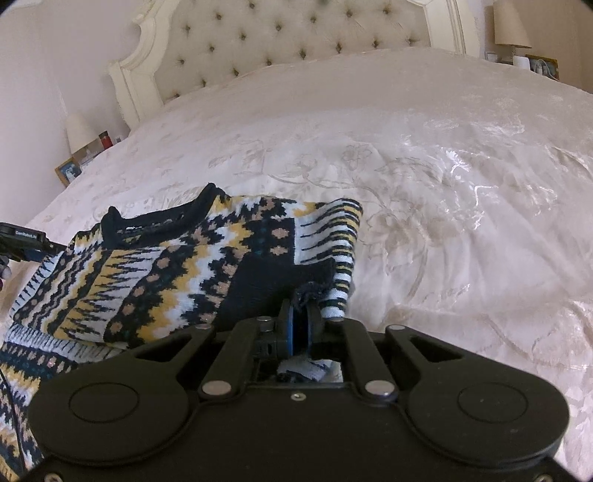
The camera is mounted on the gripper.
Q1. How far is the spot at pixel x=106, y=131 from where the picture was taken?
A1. 109.1 cm

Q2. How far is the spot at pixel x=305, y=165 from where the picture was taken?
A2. 28.4 cm

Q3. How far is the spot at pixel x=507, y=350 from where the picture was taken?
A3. 9.5 cm

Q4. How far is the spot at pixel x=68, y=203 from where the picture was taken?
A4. 53.1 cm

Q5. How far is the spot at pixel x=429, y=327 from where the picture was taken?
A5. 11.9 cm

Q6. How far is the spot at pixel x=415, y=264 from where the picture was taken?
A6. 15.0 cm

